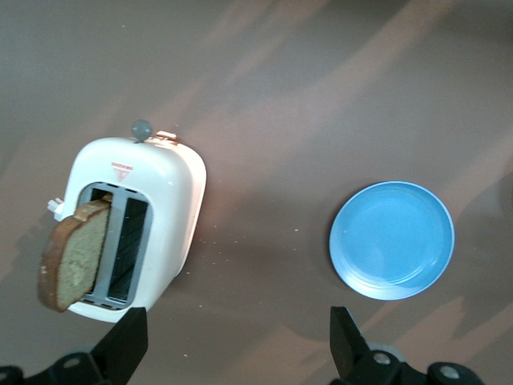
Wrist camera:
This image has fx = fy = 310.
Estimate where the toaster is relative to the camera in 3D, returning x, y, z in millimetres with axes x right, y down, z forward.
=> (-117, -22, 347)
What is the camera-relative position of the slice, in millimetres, with the axes x right, y down, z forward?
=> (-188, 65, 307)
